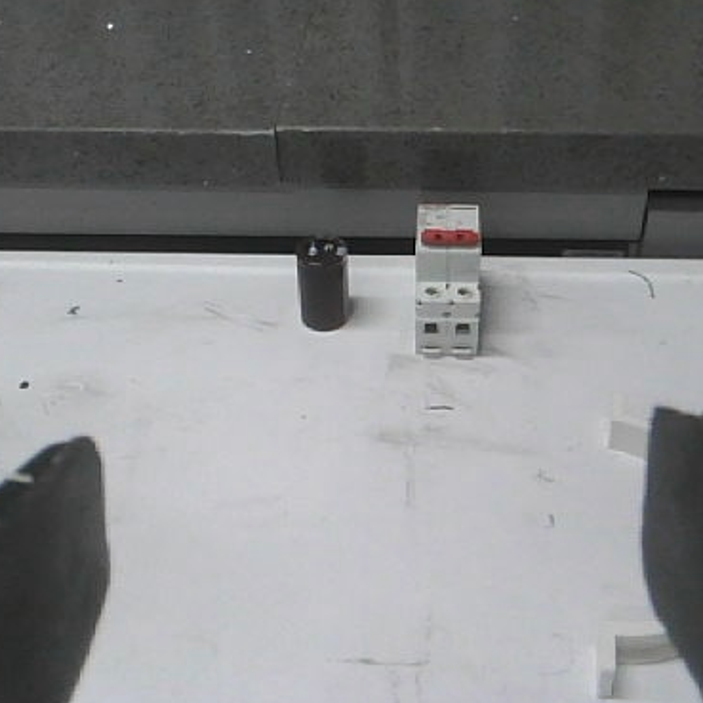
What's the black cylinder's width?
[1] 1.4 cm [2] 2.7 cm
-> 2
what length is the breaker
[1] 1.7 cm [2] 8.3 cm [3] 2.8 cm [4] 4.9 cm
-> 2
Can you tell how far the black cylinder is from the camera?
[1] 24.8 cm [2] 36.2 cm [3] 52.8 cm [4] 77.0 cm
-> 3
